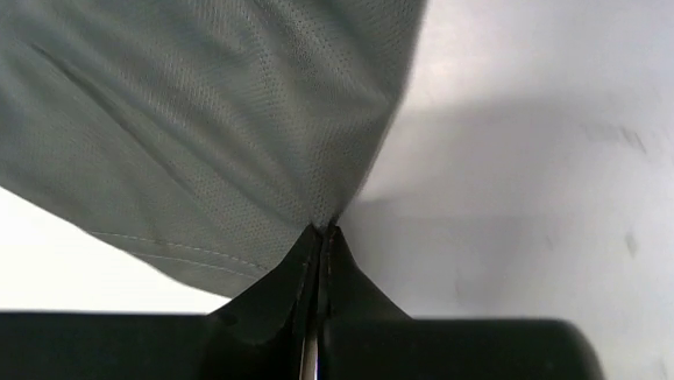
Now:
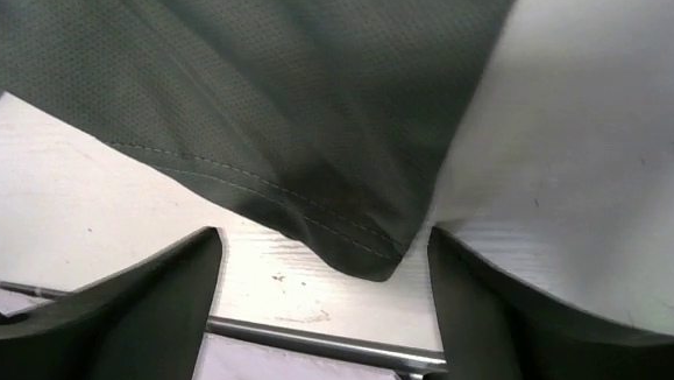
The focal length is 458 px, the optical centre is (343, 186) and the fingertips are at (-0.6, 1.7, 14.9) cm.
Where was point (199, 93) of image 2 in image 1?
[173, 186]
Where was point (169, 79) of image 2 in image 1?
[145, 176]
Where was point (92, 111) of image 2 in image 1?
[76, 203]
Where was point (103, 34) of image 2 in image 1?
[91, 139]
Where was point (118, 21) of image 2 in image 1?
[104, 128]
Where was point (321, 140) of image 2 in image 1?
[285, 220]
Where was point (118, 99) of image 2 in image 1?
[99, 193]
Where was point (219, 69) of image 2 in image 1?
[191, 164]
